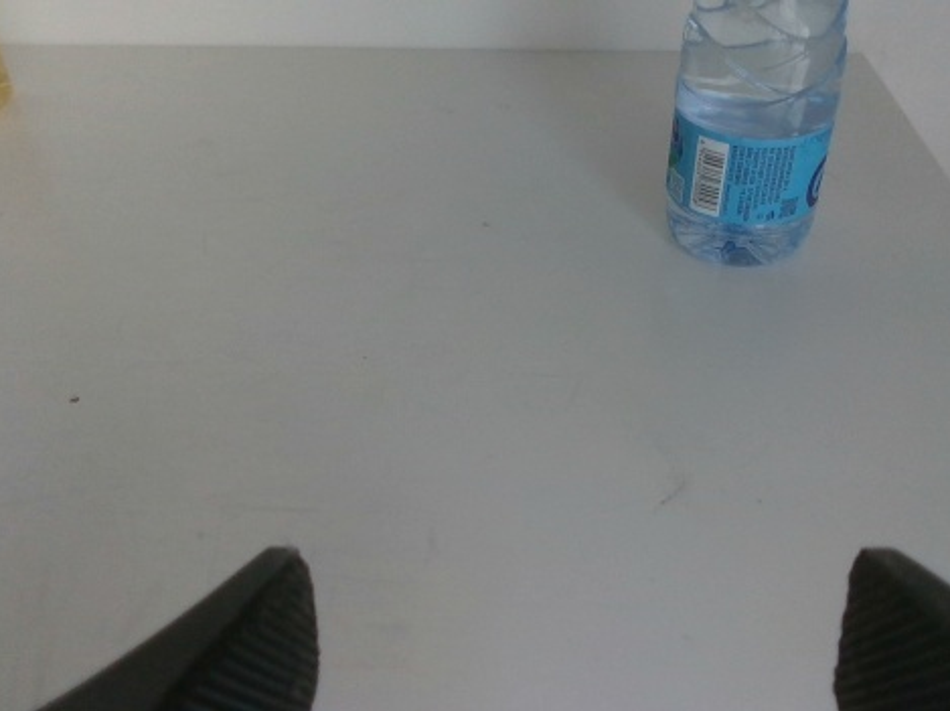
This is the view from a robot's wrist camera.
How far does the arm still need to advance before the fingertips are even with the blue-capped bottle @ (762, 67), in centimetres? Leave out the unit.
26.1
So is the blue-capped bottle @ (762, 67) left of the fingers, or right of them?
right
